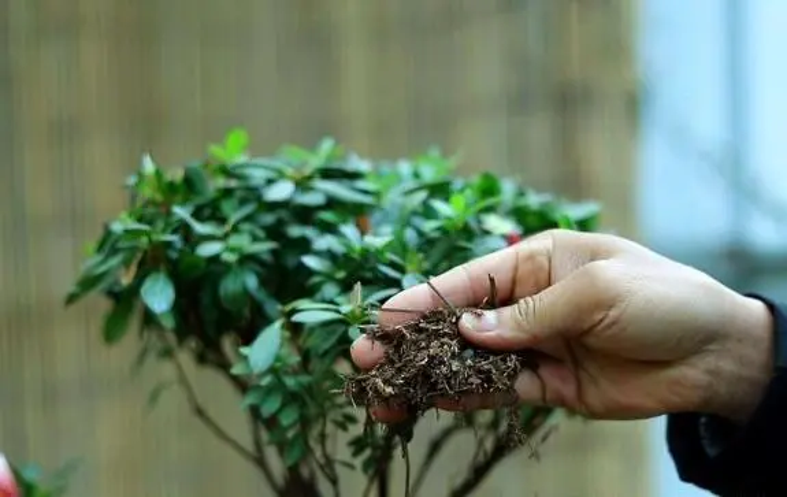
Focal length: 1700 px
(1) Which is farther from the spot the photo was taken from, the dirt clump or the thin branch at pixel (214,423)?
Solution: thin branch
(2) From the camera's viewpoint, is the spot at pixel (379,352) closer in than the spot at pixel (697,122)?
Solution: Yes.
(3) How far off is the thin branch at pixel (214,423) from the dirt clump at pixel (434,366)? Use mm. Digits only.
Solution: 271
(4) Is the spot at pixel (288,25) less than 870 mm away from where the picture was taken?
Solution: No.
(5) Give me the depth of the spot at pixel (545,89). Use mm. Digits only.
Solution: 1193
